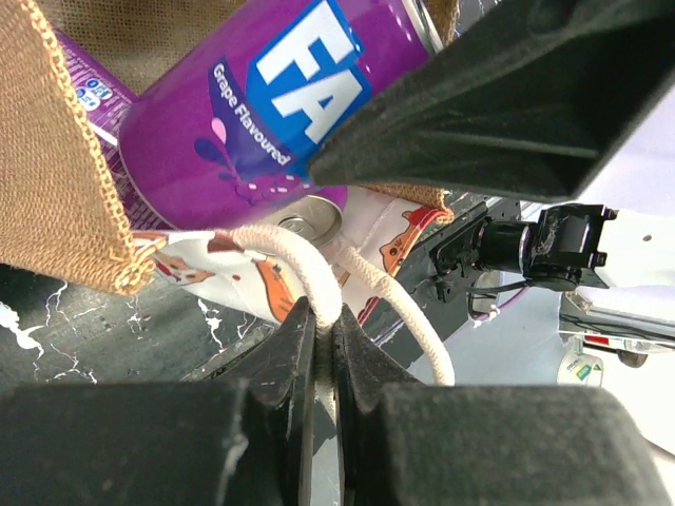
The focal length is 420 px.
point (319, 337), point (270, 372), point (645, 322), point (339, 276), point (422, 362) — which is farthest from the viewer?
point (645, 322)

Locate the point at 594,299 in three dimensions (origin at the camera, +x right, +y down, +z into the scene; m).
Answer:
(0.470, 0.078, 0.728)

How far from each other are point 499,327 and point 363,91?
0.540 meters

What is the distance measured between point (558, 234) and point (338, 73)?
1.251 ft

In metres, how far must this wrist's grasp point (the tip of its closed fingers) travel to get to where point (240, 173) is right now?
0.055

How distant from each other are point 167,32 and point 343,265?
0.180 meters

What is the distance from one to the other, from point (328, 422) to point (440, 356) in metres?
0.223

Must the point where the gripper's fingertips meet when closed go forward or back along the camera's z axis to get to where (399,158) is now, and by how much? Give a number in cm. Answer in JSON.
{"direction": "back", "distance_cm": 3.1}

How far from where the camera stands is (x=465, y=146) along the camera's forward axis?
11.5 cm

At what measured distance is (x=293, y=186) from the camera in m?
0.139

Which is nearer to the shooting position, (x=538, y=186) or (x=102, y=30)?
(x=538, y=186)

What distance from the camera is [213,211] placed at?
0.485 feet

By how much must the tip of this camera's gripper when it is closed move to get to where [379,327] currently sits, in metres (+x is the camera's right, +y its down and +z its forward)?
(0.050, 0.052, 0.263)

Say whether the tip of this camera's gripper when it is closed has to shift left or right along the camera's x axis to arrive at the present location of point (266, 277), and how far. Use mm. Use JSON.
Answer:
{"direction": "left", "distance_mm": 24}

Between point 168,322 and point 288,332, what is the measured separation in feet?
0.622

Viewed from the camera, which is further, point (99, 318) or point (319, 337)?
point (99, 318)

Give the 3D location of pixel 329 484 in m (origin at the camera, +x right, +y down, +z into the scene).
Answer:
(-0.001, 0.216, 0.388)

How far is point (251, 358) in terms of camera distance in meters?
0.091

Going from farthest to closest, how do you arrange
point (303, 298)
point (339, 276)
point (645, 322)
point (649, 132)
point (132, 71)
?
point (645, 322), point (649, 132), point (132, 71), point (339, 276), point (303, 298)

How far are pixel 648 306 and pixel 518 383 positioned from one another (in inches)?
10.00

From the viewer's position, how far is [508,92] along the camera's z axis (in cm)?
9.9

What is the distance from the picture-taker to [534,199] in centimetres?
12.0

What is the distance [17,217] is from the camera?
0.410 ft

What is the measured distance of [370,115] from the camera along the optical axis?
0.106 metres

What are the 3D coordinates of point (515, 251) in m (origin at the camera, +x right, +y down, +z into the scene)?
(0.207, -0.005, 0.461)

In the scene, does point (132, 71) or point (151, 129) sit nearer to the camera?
point (151, 129)

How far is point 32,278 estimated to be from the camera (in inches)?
8.57
